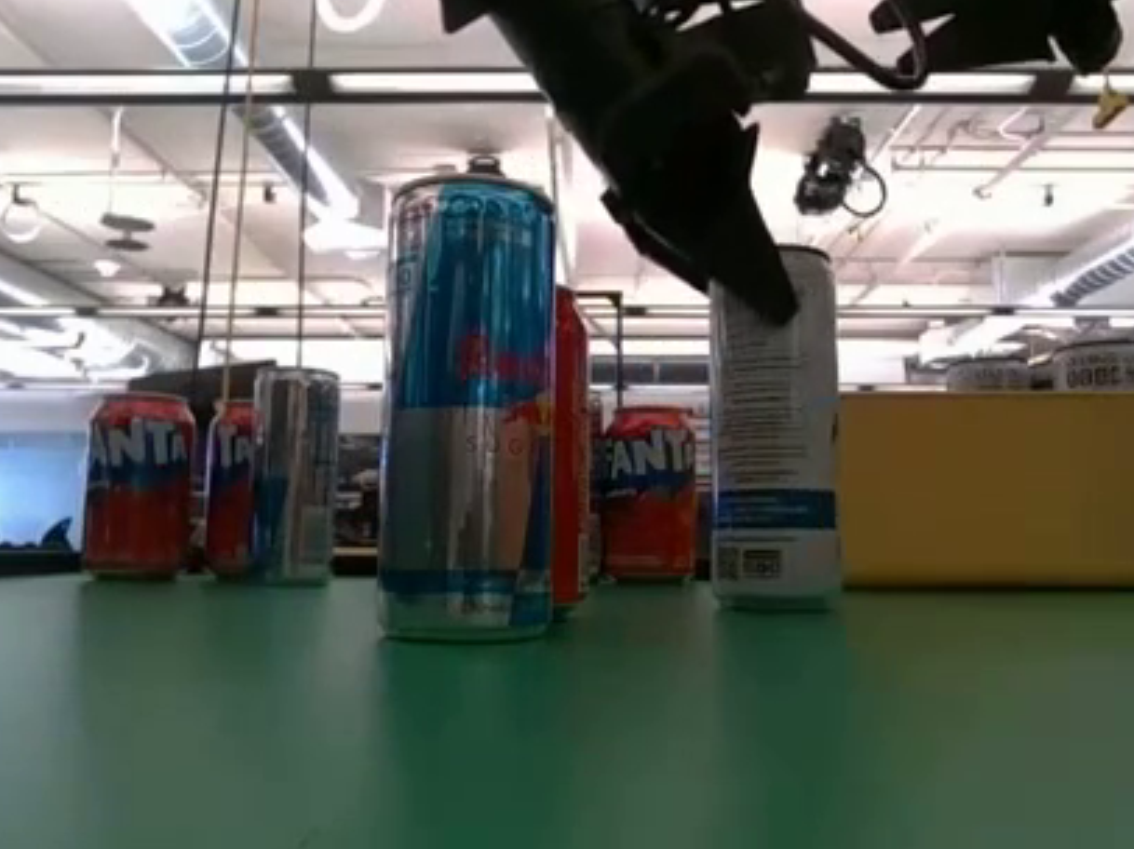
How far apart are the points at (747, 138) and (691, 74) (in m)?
0.037
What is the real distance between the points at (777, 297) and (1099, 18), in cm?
26.4
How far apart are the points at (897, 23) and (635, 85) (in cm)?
15.3
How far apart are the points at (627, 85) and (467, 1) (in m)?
0.089
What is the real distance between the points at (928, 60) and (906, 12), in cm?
6.0
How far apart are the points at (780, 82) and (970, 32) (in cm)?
14.2
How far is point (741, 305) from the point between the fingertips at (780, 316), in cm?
3.7
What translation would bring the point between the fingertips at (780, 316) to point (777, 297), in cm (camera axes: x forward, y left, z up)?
-3.8, 1.0, 0.3
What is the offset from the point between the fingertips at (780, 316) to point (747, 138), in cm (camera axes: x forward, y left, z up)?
-7.0, 2.8, 6.0
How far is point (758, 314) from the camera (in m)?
0.454
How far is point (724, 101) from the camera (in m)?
0.328
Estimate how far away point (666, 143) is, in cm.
33.1
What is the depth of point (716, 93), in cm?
32.8
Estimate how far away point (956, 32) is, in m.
0.491
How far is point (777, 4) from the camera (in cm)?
39.0
